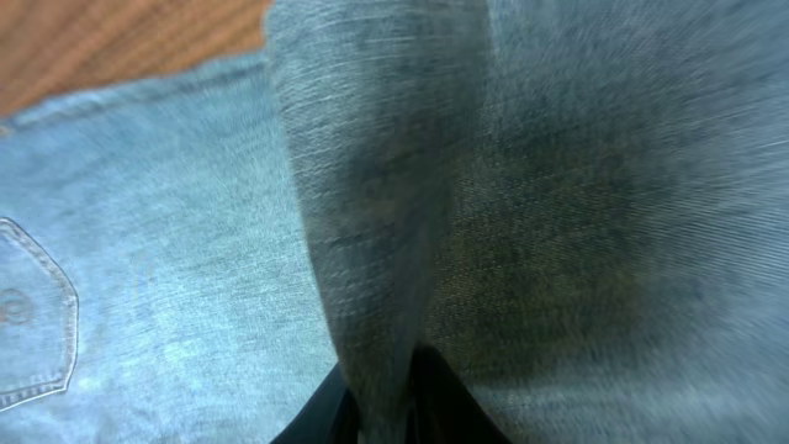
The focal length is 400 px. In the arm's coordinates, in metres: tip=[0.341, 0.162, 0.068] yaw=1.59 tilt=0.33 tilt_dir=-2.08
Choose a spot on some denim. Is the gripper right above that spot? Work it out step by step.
Denim: pixel (475, 178)
Spot straight below the gripper: (443, 258)
Offset right in the picture ≈ 0.011 m
Offset up in the picture ≈ 0.033 m
Picture right, in the arm's axes = (cos(yaw), sin(yaw)) = (cos(1.59), sin(1.59)) = (-0.019, 1.000)
Picture up, in the arm's axes = (-sin(yaw), cos(yaw)) = (-1.000, -0.019)
Move = offset right · picture right + offset up · picture up = 0.011 · (-0.019, 1.000) + 0.033 · (-1.000, -0.019) = (-0.033, 0.010) m
Goal = tip + move = (0.341, 0.162) + (-0.033, 0.010) = (0.308, 0.172) m
Length of the move = √((-0.033)² + 0.010²) = 0.034 m
Lined up (within 0.02 m)? 0.034 ≥ 0.02, so no
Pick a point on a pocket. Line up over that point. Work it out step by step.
Pocket: pixel (40, 308)
Spot straight below the gripper: (443, 258)
Offset right in the picture ≈ -0.233 m
Offset up in the picture ≈ -0.054 m
Picture right, in the arm's axes = (cos(yaw), sin(yaw)) = (cos(1.59), sin(1.59)) = (-0.019, 1.000)
Picture up, in the arm's axes = (-sin(yaw), cos(yaw)) = (-1.000, -0.019)
Move = offset right · picture right + offset up · picture up = -0.233 · (-0.019, 1.000) + (-0.054) · (-1.000, -0.019) = (0.058, -0.232) m
Goal = tip + move = (0.341, 0.162) + (0.058, -0.232) = (0.399, -0.070) m
Length of the move = √(0.058² + (-0.232)²) = 0.239 m
Lined up to begin with (within 0.02 m)? 0.239 ≥ 0.02, so no
